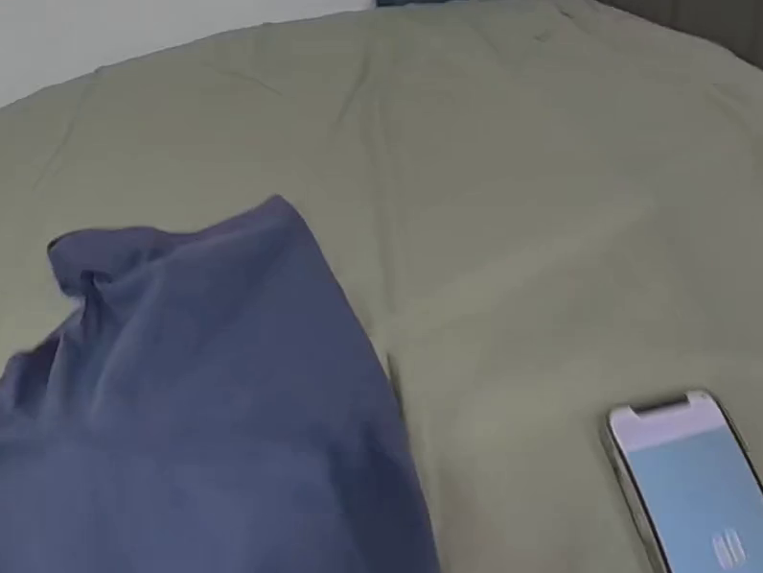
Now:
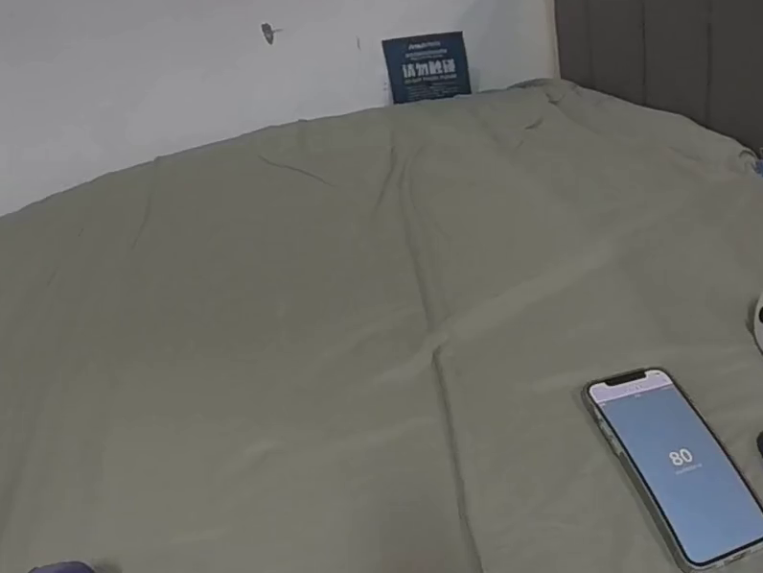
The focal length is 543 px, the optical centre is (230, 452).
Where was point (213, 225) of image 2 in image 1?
[134, 150]
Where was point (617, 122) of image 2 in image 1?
[643, 45]
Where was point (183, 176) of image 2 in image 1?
[117, 89]
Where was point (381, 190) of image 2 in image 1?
[346, 106]
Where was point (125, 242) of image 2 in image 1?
[34, 173]
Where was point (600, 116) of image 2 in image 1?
[622, 36]
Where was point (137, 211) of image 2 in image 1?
[57, 134]
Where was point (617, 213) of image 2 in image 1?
[651, 157]
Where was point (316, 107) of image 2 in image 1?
[285, 10]
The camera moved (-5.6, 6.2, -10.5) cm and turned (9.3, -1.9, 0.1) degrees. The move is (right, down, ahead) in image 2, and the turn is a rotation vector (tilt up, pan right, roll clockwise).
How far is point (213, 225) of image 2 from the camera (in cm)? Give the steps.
Same point in image 1: (134, 150)
Lens distortion: too large to triangulate
Depth ≈ 62.1 cm
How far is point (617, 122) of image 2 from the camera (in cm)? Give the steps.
Same point in image 1: (643, 45)
Lens distortion: too large to triangulate
Depth ≈ 54.9 cm
